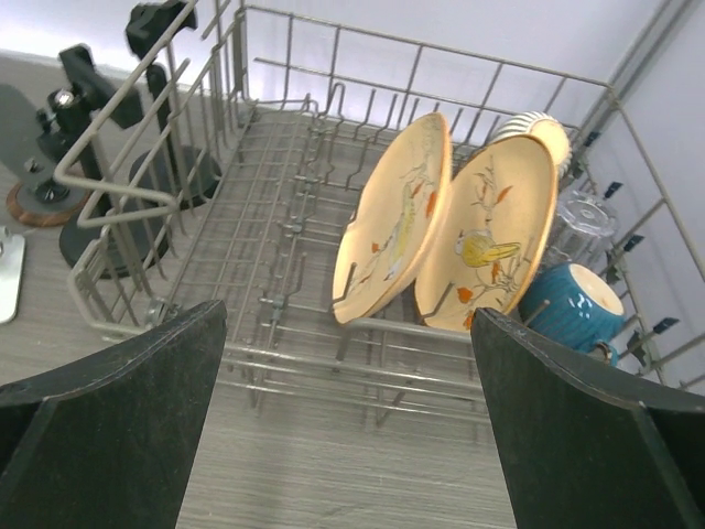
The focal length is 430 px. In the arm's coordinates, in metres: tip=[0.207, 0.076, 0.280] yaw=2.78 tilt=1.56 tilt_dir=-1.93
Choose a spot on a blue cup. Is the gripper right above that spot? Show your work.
Blue cup: pixel (573, 303)
Spot straight below the gripper: (303, 488)
Error right in the picture: about 0.218 m
Error up in the picture: about 0.131 m
Picture right, in the arm's axes = (cos(yaw), sin(yaw)) = (cos(2.78), sin(2.78)) = (-0.935, 0.354)
Picture up, in the arm's axes = (-sin(yaw), cos(yaw)) = (-0.354, -0.935)
Move = error right * picture right + error up * picture up = 0.218 * (-0.935, 0.354) + 0.131 * (-0.354, -0.935) = (-0.250, -0.045) m
Target = tip + move = (0.207, 0.076) + (-0.250, -0.045) = (-0.043, 0.031) m
Length of the move = sqrt((-0.250)^2 + (-0.045)^2) = 0.254 m
Lined up (within 0.02 m)? 0.254 >= 0.02, so no
